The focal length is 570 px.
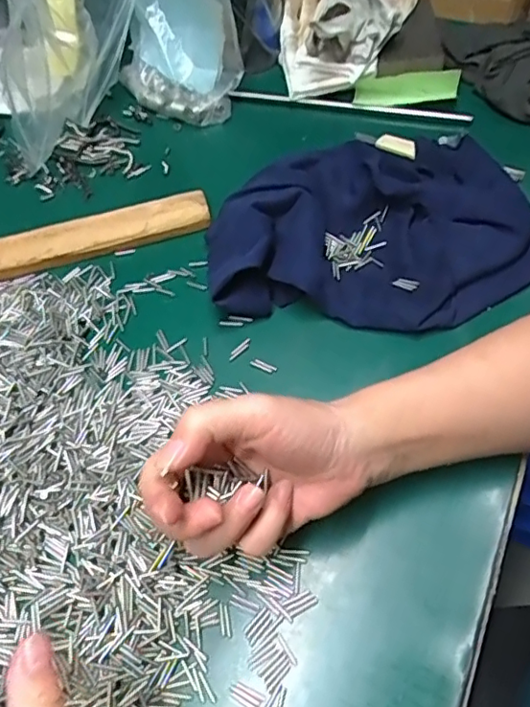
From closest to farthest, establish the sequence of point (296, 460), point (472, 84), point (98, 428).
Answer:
1. point (296, 460)
2. point (98, 428)
3. point (472, 84)

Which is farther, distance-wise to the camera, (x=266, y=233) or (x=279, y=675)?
(x=266, y=233)

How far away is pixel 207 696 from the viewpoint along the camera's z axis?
0.299 metres

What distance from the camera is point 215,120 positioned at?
545 mm

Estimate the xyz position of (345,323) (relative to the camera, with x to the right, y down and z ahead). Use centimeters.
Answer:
(5.9, -2.2, 41.1)

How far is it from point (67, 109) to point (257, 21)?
20.7cm

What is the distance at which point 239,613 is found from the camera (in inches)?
12.58

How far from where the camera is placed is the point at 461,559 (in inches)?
12.64

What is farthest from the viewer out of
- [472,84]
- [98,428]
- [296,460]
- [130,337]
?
[472,84]

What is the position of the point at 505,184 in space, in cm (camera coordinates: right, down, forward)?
(19.2, -13.5, 45.0)

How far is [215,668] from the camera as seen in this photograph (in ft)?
1.003

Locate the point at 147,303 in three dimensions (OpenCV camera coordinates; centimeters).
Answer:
(-9.1, -3.9, 44.4)

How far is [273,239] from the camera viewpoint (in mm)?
419

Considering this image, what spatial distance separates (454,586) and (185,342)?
241mm

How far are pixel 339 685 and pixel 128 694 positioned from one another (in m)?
0.111

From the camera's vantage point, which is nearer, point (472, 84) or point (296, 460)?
point (296, 460)

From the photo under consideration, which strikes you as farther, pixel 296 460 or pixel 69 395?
pixel 69 395

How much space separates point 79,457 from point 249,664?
0.164 metres

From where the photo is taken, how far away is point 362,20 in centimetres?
52.2

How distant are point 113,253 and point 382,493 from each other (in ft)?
0.952

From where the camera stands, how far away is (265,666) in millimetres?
305

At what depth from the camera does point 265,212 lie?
41.9 cm

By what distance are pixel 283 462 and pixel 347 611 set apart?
105 millimetres
